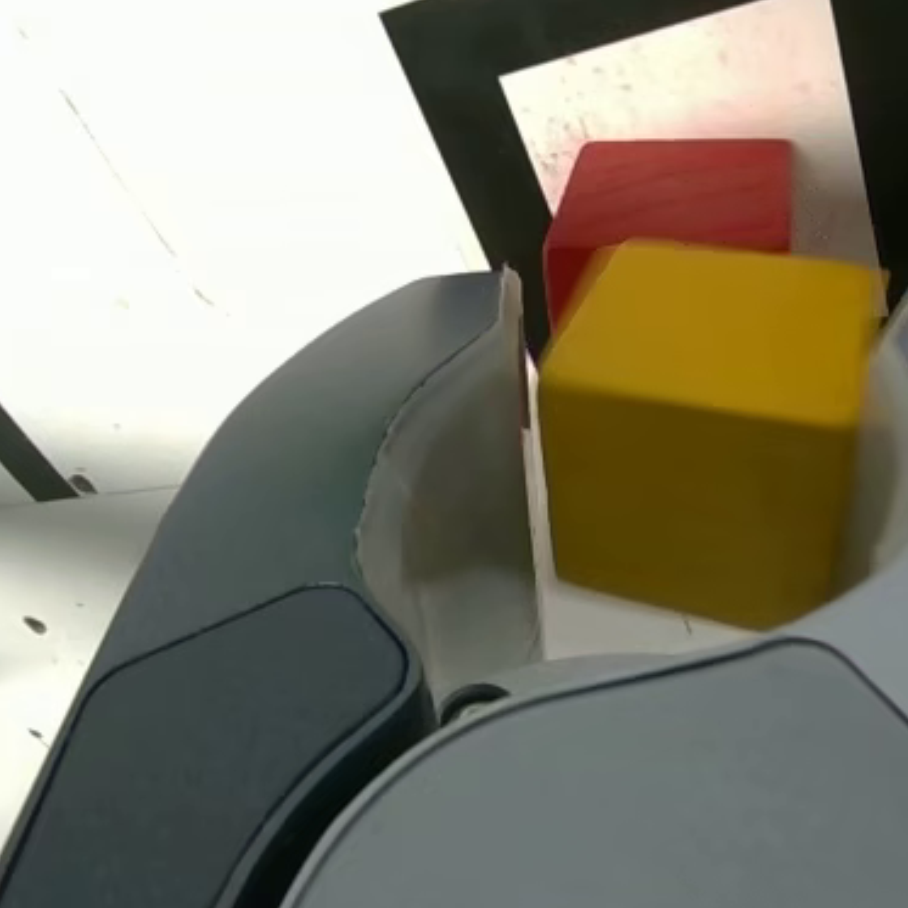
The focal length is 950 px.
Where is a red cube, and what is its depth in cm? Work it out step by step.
Location: (677, 191)
Endpoints: (548, 234), (789, 229)
Span in the image = sqrt((789 - 548)^2 + (234 - 229)^2) = 241 px
Physical span ≈ 4.0 cm
Distance = focal length * physical span / span in the image = 950 * 4.0 / 241 = 15.8 cm
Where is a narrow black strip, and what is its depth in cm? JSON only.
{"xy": [35, 478], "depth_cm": 30.4}
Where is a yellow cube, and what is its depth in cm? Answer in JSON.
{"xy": [673, 451], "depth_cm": 11.2}
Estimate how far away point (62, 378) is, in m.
0.270
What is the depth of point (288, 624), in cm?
7.3
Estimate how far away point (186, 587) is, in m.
0.078
